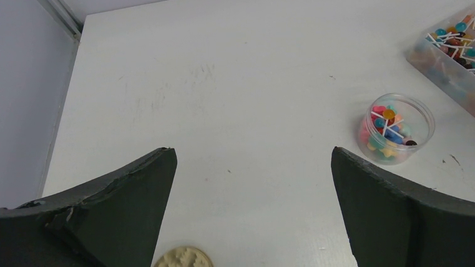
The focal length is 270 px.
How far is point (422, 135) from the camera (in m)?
0.365
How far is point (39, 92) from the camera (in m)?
0.512
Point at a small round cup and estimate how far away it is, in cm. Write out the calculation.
Position in the image: (391, 137)
Opposite edges: (371, 106), (416, 151)
Span in pixels = sqrt((416 - 371)^2 + (151 - 106)^2) = 64 px
True span ≈ 8.1 cm
Distance from the camera = focal length * true span / span in pixels = 270 * 8.1 / 64 = 34.2 cm
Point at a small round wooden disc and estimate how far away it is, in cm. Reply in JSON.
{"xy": [187, 252], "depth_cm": 34.7}
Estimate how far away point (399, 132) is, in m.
0.371
